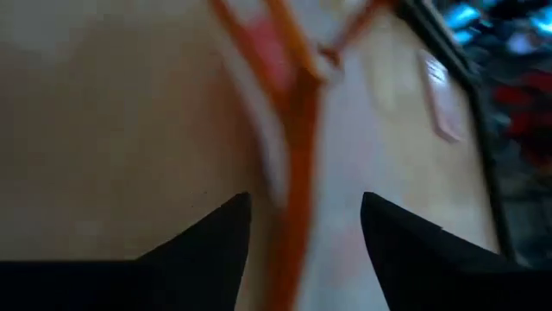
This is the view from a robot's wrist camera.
Of the spot at pixel (142, 33) and the spot at pixel (482, 253), the shallower in depth is the spot at pixel (482, 253).
Comparing how far the spot at pixel (390, 52) and the spot at pixel (202, 60) are from the camera, the nearer is the spot at pixel (202, 60).
Seen from the camera, the spot at pixel (75, 27) lies at a depth of 0.14 m.
The depth of the spot at pixel (253, 110) is 0.20 m.
The z-distance from the camera to the spot at pixel (228, 280) is 0.08 m.
